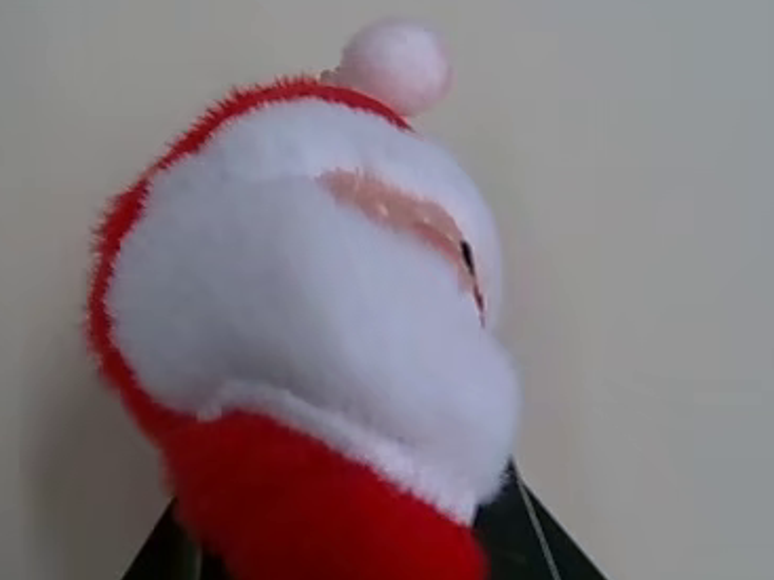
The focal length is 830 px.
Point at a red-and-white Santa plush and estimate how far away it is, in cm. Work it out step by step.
Location: (296, 298)
Opposite edges: (176, 495), (518, 396)
Span in the image = sqrt((518 - 176)^2 + (495 - 396)^2) = 356 px
Physical span ≈ 2.9 cm
Depth = focal length * physical span / span in the image = 830 * 2.9 / 356 = 6.8 cm
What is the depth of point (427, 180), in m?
0.09
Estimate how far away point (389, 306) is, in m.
0.06
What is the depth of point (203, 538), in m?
0.06
